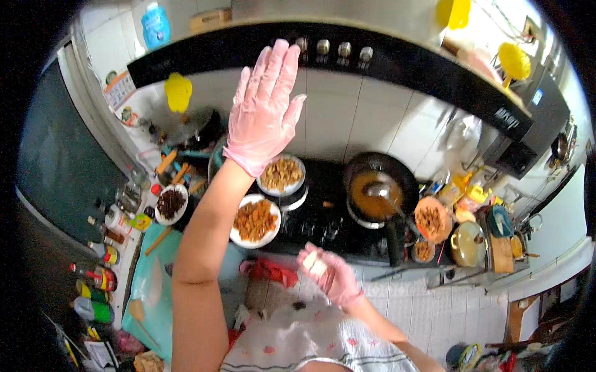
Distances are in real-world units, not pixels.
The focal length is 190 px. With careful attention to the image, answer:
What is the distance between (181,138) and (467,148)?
1275 millimetres

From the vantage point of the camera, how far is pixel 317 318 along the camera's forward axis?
0.349 metres

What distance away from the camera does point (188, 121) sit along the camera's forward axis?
0.646 m

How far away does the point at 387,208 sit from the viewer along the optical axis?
2.467 ft

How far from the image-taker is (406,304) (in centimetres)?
128.4

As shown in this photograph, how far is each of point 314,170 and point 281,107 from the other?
0.649 metres

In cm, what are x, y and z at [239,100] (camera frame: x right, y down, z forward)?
(-9.3, -12.3, 22.0)

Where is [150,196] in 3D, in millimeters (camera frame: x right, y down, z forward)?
(-849, 14, 761)

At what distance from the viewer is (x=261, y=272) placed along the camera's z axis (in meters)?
1.103

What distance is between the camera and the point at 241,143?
22.9 cm

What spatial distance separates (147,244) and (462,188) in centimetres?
170.0

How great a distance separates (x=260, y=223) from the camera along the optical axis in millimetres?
715

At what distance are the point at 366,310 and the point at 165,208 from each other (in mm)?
959

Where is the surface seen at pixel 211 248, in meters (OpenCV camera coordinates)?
(-0.142, 0.080, 0.244)

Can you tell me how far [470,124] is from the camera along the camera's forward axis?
1.758 ft

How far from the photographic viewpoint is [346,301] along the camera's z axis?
0.347 metres
